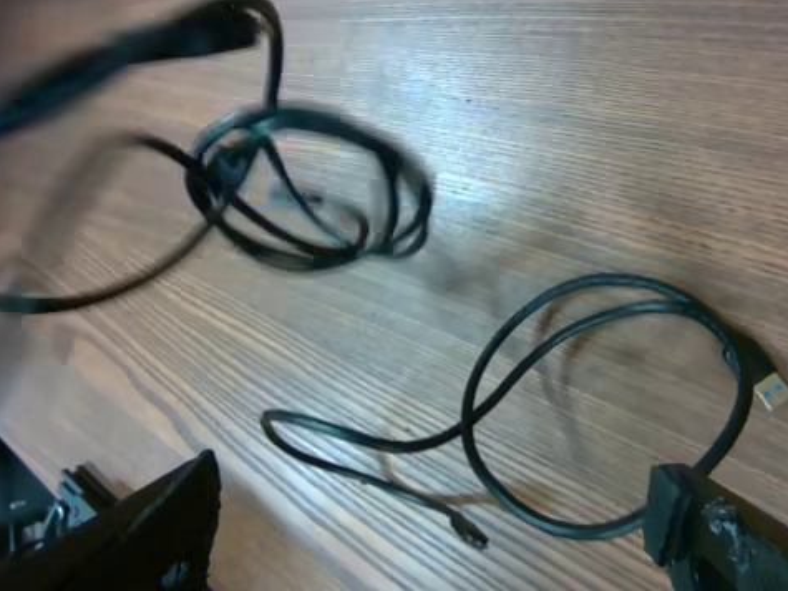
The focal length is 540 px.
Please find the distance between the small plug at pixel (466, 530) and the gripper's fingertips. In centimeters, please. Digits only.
24.4
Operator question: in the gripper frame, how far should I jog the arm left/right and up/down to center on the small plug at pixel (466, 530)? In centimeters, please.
1.4 to the right / 18.7 down
